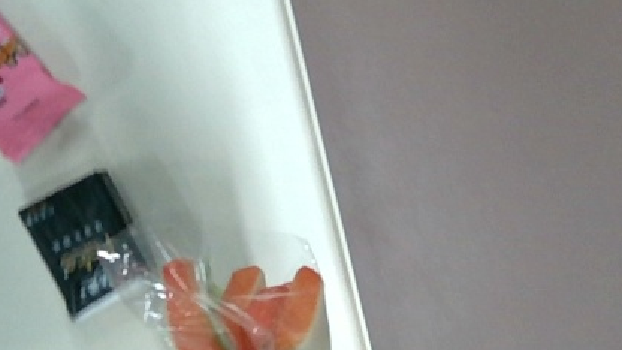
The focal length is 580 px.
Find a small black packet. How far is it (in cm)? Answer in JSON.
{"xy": [77, 222], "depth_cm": 32.9}
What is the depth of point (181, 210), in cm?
35.7
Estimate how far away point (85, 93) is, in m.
0.352
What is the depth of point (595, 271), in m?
0.370
